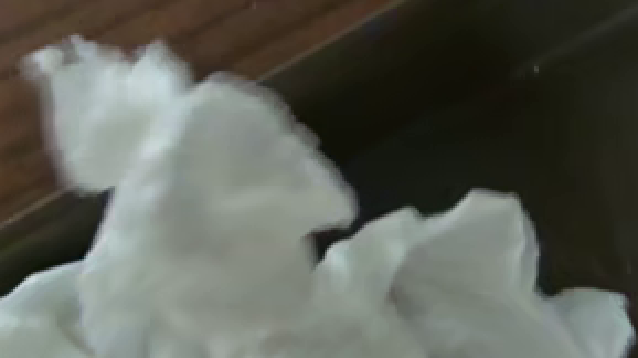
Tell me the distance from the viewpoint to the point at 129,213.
Approx. 9.4cm.
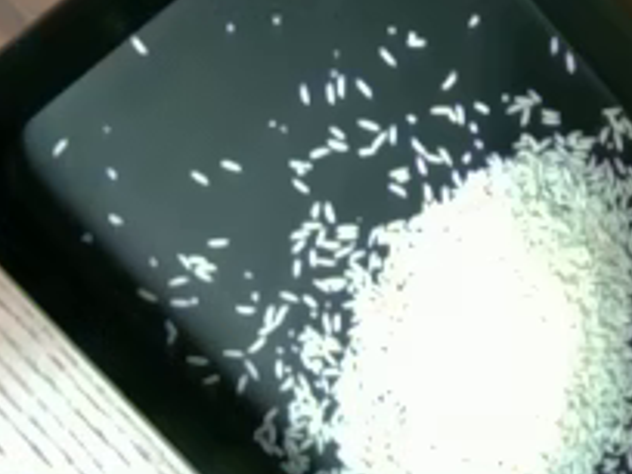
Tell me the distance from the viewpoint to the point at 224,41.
Approx. 33.9cm.
